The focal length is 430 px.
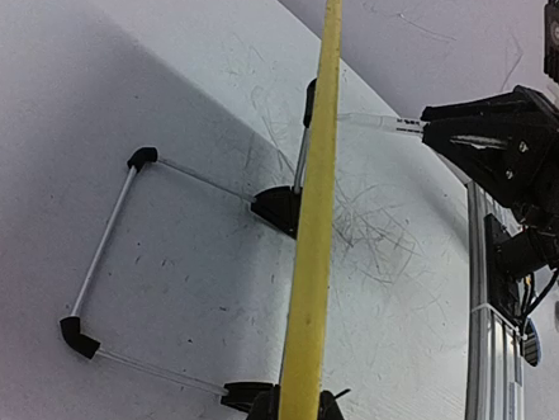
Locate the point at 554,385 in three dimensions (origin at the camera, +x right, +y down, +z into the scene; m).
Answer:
(0.423, 0.279, 0.541)

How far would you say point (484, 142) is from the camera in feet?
0.835

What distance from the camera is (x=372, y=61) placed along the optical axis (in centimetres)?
65.4

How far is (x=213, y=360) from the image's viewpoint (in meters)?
0.260

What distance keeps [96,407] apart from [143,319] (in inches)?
2.46

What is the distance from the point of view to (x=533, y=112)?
0.248 m

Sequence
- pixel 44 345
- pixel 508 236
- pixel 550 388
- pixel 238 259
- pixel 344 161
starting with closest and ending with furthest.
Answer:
1. pixel 44 345
2. pixel 238 259
3. pixel 344 161
4. pixel 550 388
5. pixel 508 236

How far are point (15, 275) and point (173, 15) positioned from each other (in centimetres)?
32.7

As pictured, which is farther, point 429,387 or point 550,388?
point 550,388

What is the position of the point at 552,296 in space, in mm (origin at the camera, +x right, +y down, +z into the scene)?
(523, 173, 708)

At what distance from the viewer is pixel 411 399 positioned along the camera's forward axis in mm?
346

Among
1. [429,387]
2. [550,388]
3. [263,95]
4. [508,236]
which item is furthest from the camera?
[508,236]

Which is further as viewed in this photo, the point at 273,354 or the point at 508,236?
the point at 508,236

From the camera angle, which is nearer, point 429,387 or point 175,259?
point 175,259

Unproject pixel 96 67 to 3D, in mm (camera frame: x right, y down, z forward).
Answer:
(-151, -114, 320)

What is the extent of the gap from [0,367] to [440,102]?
67.2cm

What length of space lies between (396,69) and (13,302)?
2.034 ft

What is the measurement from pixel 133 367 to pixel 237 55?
13.82 inches

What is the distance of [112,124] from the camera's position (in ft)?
0.993

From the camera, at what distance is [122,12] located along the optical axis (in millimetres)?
374

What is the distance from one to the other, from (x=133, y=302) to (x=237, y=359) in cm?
7.7

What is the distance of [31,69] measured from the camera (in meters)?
0.277

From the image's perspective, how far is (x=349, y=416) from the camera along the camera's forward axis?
29.7cm
